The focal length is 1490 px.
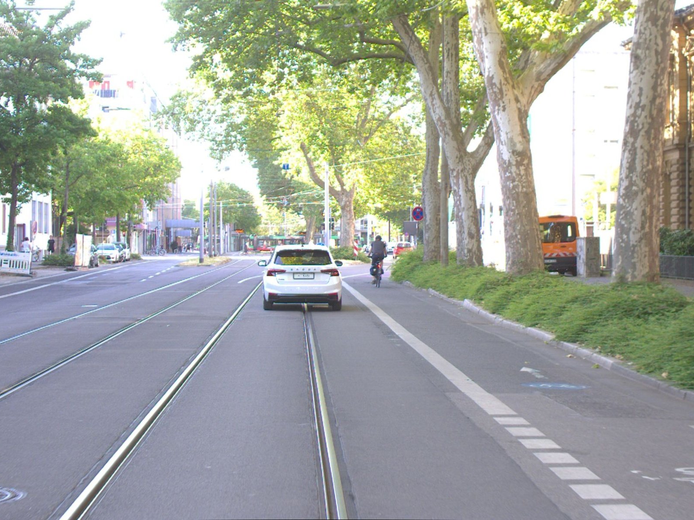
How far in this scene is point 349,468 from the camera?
33.0 feet

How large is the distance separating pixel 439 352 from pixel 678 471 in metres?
10.8

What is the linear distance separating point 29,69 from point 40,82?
3080mm

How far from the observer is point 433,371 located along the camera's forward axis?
17.6 meters

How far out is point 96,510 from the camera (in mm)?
8532

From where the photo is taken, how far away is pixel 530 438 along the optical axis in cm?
1165

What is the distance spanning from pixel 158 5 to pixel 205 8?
1003 centimetres

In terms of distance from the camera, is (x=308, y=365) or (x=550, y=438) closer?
(x=550, y=438)

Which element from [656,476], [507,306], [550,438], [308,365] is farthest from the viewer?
[507,306]

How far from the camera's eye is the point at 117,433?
11.6m

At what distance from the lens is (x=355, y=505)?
8586 millimetres

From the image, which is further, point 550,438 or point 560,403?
point 560,403

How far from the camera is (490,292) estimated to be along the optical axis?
110 ft

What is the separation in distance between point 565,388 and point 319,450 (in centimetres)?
578

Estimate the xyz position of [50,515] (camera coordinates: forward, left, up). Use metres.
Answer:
(8.27, 1.66, -1.41)

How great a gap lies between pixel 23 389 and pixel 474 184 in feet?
97.6

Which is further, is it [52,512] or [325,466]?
[325,466]

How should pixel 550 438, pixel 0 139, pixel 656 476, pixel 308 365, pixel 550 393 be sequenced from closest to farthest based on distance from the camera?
1. pixel 656 476
2. pixel 550 438
3. pixel 550 393
4. pixel 308 365
5. pixel 0 139

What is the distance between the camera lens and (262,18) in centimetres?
5893

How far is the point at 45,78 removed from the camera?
67395 millimetres

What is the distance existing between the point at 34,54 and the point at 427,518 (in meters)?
61.5

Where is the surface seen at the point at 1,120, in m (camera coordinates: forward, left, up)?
(66.56, 15.55, 6.25)

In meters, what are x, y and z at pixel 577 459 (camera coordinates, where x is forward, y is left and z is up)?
(10.54, -1.63, -1.40)
